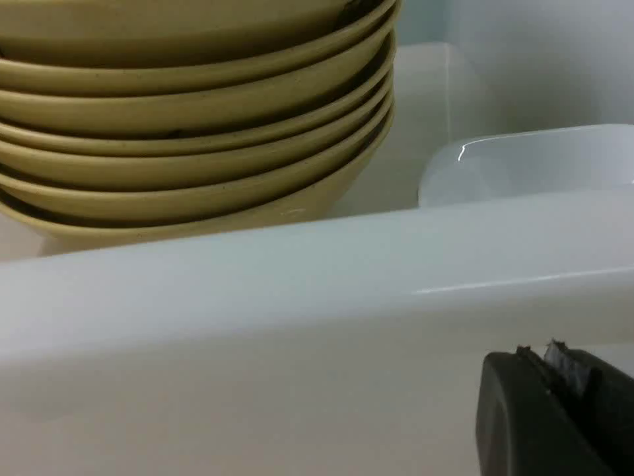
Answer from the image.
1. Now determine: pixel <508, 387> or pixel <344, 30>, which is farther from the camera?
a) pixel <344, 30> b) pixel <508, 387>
a)
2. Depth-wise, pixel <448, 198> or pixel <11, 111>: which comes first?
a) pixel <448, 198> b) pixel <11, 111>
b)
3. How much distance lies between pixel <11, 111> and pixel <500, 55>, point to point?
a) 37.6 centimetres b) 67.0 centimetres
a)
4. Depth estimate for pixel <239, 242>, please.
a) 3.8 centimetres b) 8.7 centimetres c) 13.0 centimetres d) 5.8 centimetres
c)
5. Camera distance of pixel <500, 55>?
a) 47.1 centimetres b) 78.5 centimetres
a)
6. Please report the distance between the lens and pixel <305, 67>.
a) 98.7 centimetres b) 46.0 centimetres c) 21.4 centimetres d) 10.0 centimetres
c)
